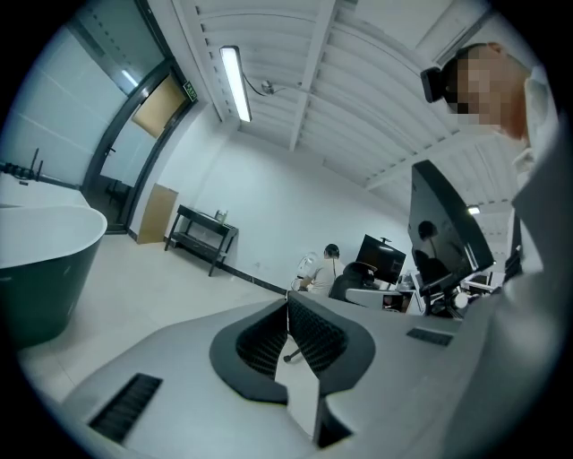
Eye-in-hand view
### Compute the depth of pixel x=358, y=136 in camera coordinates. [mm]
1691 mm

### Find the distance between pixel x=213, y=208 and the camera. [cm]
233.6 cm

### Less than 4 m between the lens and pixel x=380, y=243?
yes

